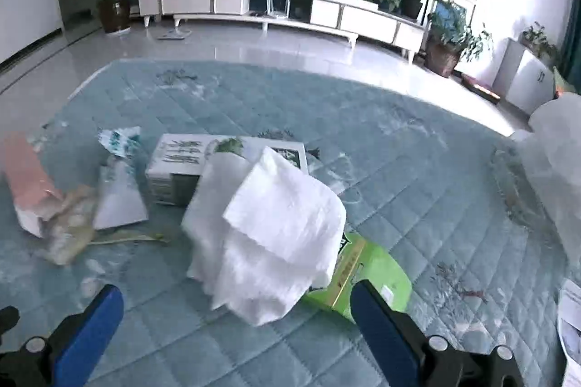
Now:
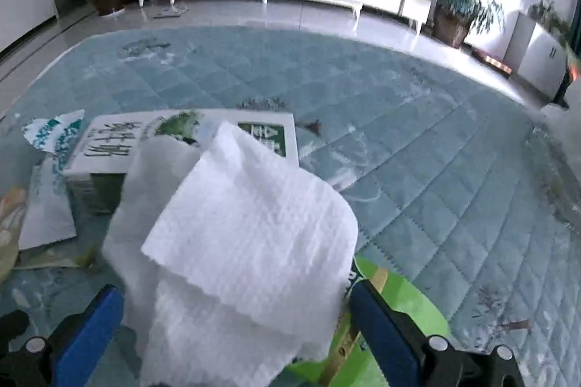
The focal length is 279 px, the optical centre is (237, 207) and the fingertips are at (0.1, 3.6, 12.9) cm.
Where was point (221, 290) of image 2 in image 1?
[267, 243]
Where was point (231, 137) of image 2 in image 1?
[270, 156]
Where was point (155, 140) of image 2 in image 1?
[220, 155]
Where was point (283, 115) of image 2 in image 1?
[295, 143]
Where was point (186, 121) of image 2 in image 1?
[235, 144]
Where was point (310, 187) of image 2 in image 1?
[317, 188]
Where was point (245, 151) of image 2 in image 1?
[278, 165]
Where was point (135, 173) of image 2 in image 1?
[207, 175]
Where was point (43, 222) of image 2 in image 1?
[118, 209]
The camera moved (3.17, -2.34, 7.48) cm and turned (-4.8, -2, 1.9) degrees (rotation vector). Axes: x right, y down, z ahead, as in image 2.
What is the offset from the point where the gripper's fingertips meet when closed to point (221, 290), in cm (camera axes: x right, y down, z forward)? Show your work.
Same point in image 1: (267, 243)
Lens distortion: small
Without the rotation = (267, 243) rotated by (4.8, 2, -1.9) degrees = (277, 218)
Shift in y = 218 - 290 = -72 px
Pixels from centre = 218 - 207 = 11 px
Depth = (focal length * move down - pixels from centre * move ahead) / shift = (279 * (-2.34) - 11 * 7.48) / (-72) = (-652.86 - 82.28) / (-72) = -735.14 / (-72) = 10.2 cm
Right of the camera = (x - centre x) * depth / focal length = (221 - 237) * 10.2 / 279 = -0.6 cm
Down from the camera = (y - centre y) * depth / focal length = (290 - 207) * 10.2 / 279 = 3.0 cm
Offset = (right, down, depth) - fingertips = (-0.6, 3.0, 10.2) - (0.1, 3.6, 12.9) = (-0.7, -0.6, -2.7) cm
If I closed now, would that point be between the fingertips? maybe
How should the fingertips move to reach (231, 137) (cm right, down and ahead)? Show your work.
Same point in image 1: (270, 156)
Lens distortion: small
Without the rotation = (270, 156) rotated by (4.8, 2, -1.9) degrees = (279, 130)
Shift in x = 279 - 231 = 48 px
Pixels from centre = 279 - 237 = 42 px
Depth = (focal length * move right - pixels from centre * move ahead) / shift = (279 * 3.17 - 42 * 7.48) / 48 = (884.43 - 314.16) / 48 = 570.27 / 48 = 11.9 cm
Right of the camera = (x - centre x) * depth / focal length = (231 - 237) * 11.9 / 279 = -0.3 cm
Down from the camera = (y - centre y) * depth / focal length = (137 - 207) * 11.9 / 279 = -3.0 cm
Offset = (right, down, depth) - fingertips = (-0.3, -3.0, 11.9) - (0.1, 3.6, 12.9) = (-0.4, -6.6, -1.0) cm
If I closed now, would that point be between the fingertips? no
